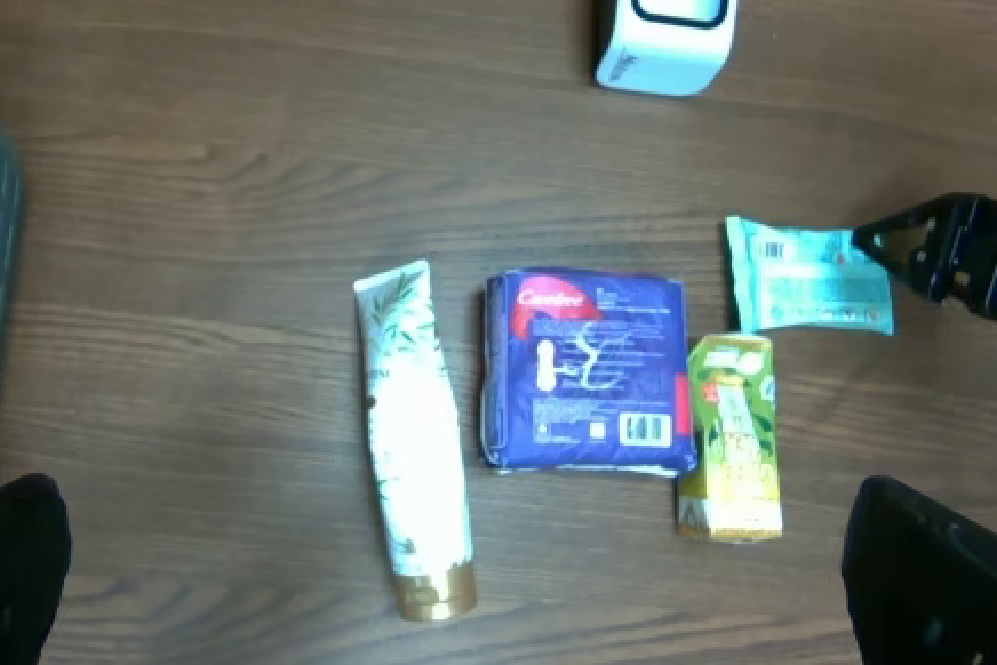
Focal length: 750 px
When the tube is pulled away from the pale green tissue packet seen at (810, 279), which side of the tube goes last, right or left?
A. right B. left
A
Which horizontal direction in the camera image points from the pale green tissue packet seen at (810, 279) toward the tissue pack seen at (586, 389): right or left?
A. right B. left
B
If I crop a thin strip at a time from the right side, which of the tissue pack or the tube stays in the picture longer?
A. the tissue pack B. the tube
B
